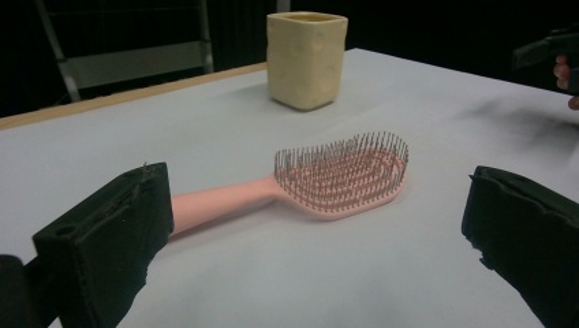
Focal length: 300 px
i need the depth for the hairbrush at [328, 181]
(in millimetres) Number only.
246

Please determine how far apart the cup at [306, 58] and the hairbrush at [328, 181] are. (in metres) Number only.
0.175

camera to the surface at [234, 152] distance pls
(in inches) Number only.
12.0

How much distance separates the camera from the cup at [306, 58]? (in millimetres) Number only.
351

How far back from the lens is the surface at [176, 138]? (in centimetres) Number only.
32.4

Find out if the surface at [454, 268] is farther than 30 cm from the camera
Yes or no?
No.

